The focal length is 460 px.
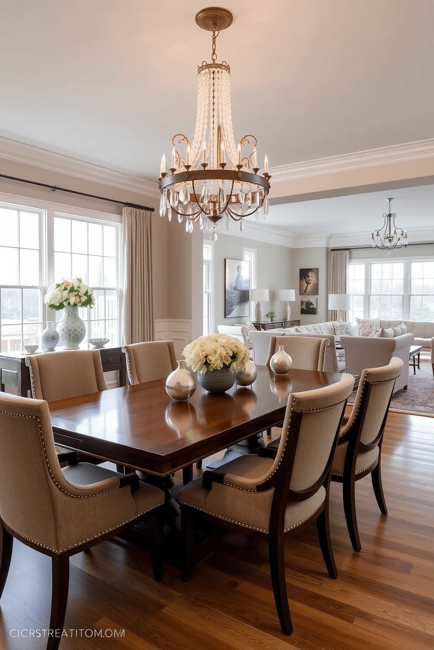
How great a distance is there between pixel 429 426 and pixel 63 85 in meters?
4.49

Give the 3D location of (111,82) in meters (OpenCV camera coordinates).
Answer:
(-0.73, -1.67, 3.19)

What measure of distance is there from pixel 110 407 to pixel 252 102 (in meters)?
2.52

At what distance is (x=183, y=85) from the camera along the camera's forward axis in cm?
325

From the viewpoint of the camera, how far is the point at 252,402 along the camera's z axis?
8.11 ft

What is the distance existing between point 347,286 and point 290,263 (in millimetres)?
1435

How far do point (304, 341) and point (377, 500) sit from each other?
143 centimetres

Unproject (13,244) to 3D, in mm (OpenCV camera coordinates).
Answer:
(-1982, -781, 4516)

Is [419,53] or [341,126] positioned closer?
[419,53]

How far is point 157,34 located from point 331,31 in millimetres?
971

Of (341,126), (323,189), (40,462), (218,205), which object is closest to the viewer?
(40,462)

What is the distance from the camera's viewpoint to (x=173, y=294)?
20.3 ft

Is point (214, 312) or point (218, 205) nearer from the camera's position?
point (218, 205)

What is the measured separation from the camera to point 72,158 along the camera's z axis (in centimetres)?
478

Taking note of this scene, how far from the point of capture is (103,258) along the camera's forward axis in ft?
17.9

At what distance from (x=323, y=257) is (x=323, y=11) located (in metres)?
8.69

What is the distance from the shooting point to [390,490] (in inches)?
126

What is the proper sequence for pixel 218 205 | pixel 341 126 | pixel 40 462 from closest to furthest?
pixel 40 462
pixel 218 205
pixel 341 126

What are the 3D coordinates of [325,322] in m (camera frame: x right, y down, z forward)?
(2.51, -0.07, 10.71)

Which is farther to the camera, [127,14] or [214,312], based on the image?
[214,312]

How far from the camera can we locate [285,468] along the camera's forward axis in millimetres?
1782

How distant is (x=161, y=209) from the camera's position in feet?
8.72

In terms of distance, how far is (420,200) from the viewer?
23.5 ft
